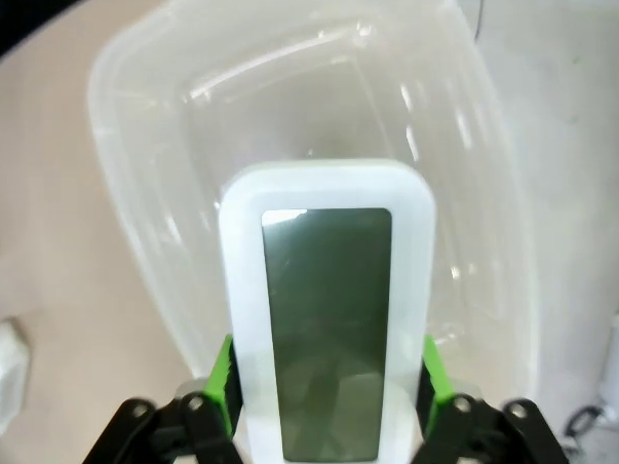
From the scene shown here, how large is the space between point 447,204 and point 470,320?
10.2 centimetres

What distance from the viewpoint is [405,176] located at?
0.098m

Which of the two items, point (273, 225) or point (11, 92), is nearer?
point (273, 225)

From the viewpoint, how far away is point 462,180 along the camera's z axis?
27.3 centimetres

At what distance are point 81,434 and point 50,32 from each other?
476 millimetres

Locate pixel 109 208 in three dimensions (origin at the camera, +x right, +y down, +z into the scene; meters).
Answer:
(-0.176, -0.021, 0.294)

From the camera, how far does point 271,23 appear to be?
231 mm

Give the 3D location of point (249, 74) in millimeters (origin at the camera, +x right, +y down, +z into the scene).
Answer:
(-46, -122, 268)

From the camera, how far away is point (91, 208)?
0.294m

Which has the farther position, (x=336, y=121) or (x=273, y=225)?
(x=336, y=121)

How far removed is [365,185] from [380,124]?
0.188 m

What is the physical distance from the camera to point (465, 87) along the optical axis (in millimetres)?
256

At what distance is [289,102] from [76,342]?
0.325m

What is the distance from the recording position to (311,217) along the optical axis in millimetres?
102

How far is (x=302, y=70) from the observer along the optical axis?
10.39 inches

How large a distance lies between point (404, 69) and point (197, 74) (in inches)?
6.29

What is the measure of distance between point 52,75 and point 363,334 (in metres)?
0.348

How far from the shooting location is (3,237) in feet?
1.005

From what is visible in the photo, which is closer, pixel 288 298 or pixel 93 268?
pixel 288 298

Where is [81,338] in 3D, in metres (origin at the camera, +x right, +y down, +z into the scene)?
(-0.240, 0.110, 0.329)

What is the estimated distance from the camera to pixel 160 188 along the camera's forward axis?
11.33 inches
